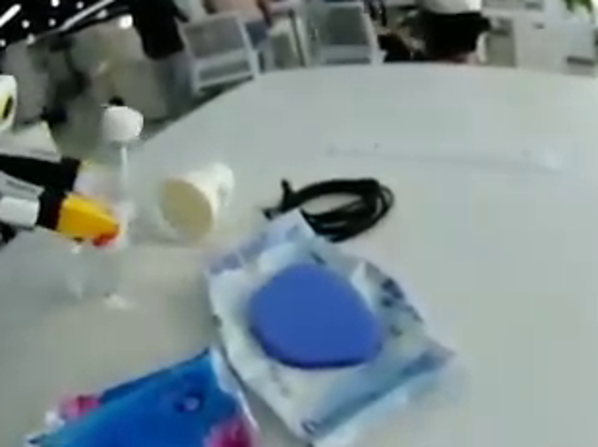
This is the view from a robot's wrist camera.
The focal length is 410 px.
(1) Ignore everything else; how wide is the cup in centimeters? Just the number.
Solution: 7.8
